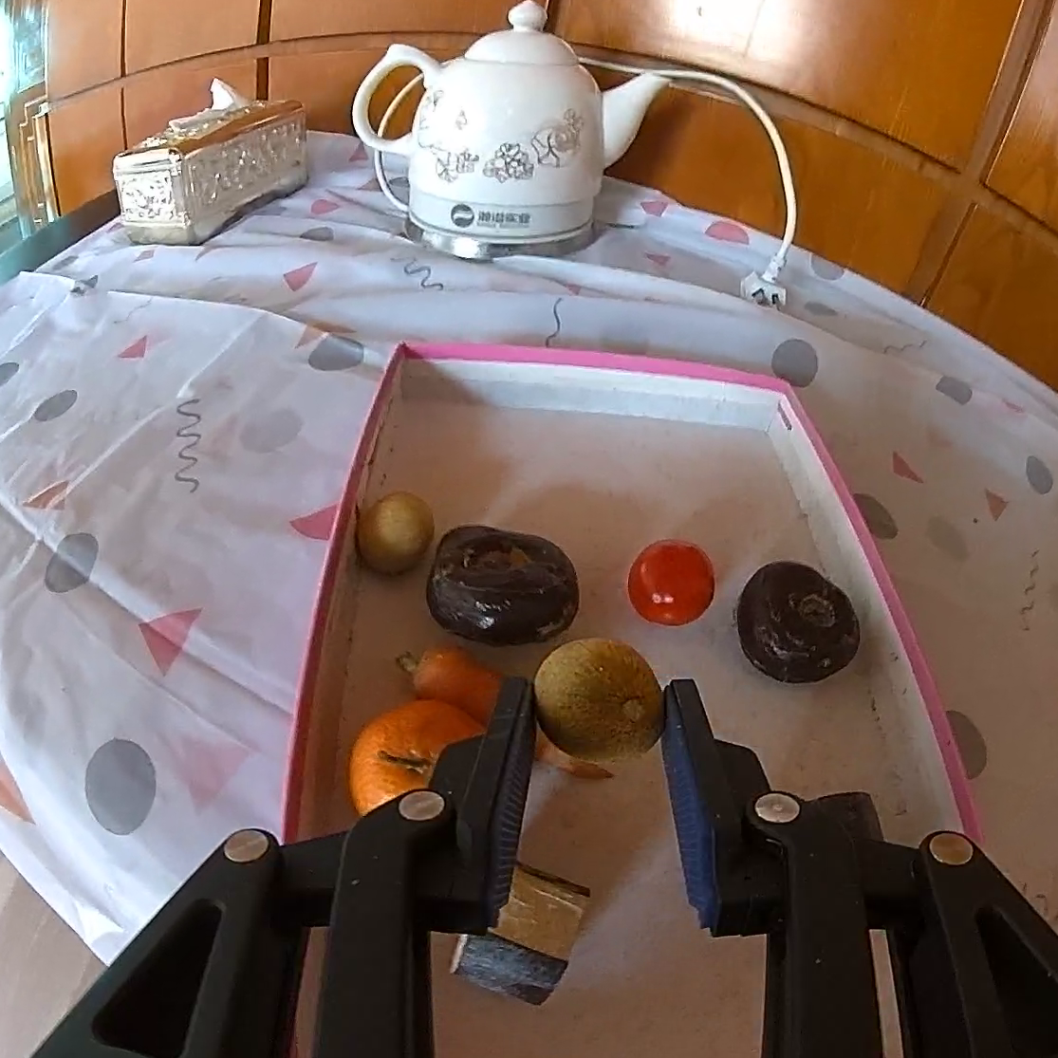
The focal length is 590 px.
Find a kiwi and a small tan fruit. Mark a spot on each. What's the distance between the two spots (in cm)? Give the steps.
Kiwi: pixel (599, 697), depth ≈ 10.6 cm
Small tan fruit: pixel (397, 531), depth ≈ 17.8 cm
Offset in the image plane ≈ 7.1 cm
Depth offset = 17.8 - 10.6 = 7.2 cm
Straight-line distance = sqrt(offset in the image plane^2 + depth offset^2) = sqrt(7.1^2 + 7.2^2) = 10.1 cm
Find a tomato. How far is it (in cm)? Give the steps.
Position in the image: (672, 581)
Edge pixels: (626, 583), (715, 583)
Size in the image = 715 - 626 = 89 px
Physical size ≈ 2.9 cm
Distance = focal length * physical size / size in the image = 590 * 2.9 / 89 = 19.2 cm
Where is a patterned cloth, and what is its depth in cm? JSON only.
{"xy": [126, 470], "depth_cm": 20.0}
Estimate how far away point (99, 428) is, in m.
0.214
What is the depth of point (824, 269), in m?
0.429
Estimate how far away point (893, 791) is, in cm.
16.8
